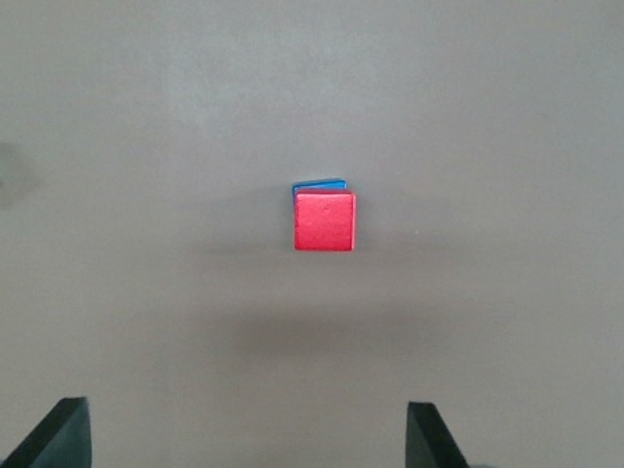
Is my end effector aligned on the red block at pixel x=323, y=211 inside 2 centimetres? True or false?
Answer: false
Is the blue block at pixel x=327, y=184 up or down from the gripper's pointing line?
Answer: The gripper should go up.
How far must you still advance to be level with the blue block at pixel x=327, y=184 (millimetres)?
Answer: The blue block at pixel x=327, y=184: 338 millimetres.
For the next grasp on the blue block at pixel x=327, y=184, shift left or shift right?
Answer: right
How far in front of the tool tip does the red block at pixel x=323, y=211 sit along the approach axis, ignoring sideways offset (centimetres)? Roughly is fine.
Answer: Roughly 29 centimetres ahead of the tips.
